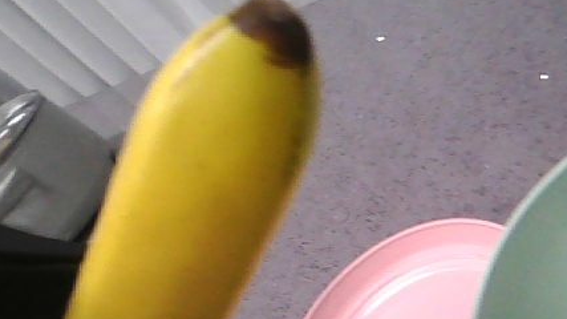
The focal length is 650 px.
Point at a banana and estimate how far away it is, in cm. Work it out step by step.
Position in the image: (217, 146)
Opposite edges: (121, 150), (281, 217)
Apparent size = sqrt((281 - 121)^2 + (217 - 150)^2) = 173 px
True size ≈ 3.6 cm
Distance = focal length * true size / apparent size = 650 * 3.6 / 173 = 13.5 cm
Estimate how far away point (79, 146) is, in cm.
84.8
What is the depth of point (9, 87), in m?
1.38
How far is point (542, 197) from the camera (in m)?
0.28
